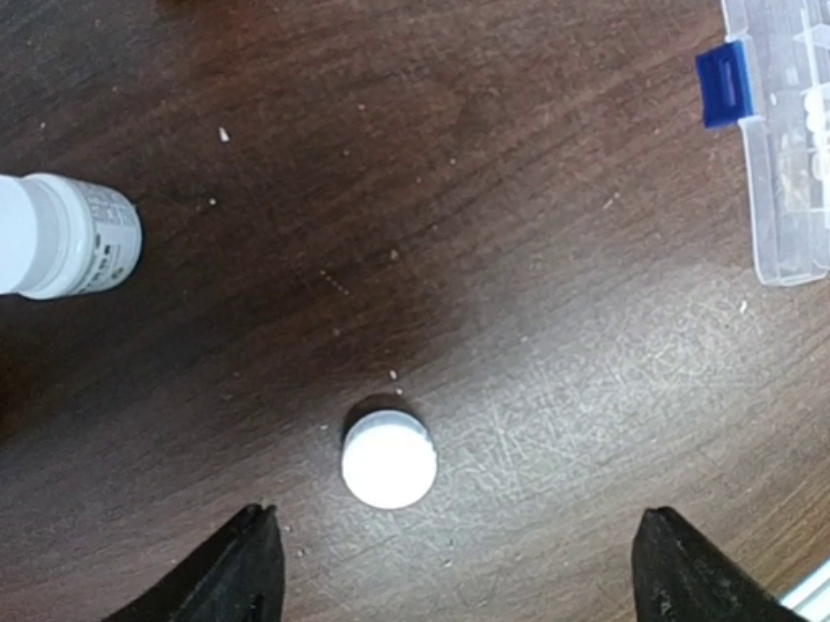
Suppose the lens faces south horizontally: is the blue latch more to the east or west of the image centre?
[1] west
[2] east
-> [1]
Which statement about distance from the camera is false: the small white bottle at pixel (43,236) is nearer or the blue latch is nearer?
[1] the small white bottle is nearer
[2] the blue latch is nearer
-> [2]
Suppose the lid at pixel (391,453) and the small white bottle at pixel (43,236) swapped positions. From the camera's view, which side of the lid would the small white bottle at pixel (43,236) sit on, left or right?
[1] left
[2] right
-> [2]
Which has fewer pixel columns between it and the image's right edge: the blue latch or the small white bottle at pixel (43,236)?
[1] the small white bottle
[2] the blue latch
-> [2]
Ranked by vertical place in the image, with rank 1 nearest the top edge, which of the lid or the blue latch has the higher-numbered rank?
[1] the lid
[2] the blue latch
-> [1]
